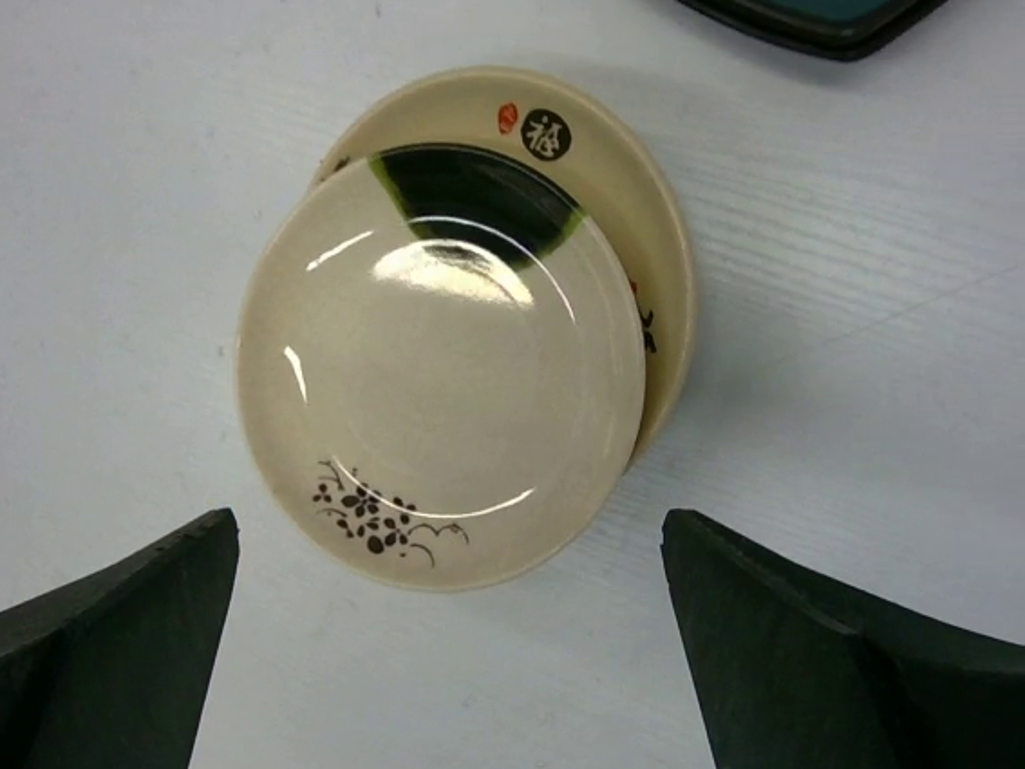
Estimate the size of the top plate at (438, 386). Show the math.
Real size ≈ 14.9 cm
Edges: (423, 146), (457, 588)
Apparent size = √((457 − 423)² + (588 − 146)²) = 443 px
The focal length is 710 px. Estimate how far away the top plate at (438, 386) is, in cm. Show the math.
Depth = focal length × real size ÷ apparent size = 710 × 14.9 ÷ 443 = 23.9 cm
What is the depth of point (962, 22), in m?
0.210
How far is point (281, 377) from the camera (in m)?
0.268
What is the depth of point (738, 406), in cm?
24.8
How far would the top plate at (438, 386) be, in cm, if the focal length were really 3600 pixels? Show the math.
Depth = focal length × real size ÷ apparent size = 3600 × 14.9 ÷ 443 = 121.1 cm
